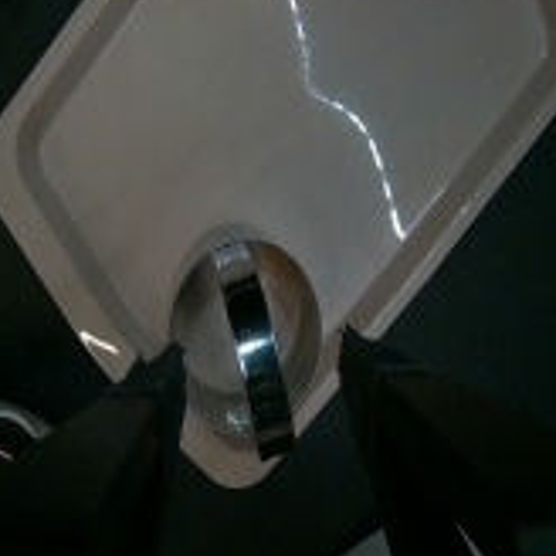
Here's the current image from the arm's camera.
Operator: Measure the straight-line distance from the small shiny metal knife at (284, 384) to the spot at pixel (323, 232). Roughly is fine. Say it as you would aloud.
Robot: no small shiny metal knife in this image
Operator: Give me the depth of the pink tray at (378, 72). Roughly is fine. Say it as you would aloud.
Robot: twenty-one centimetres
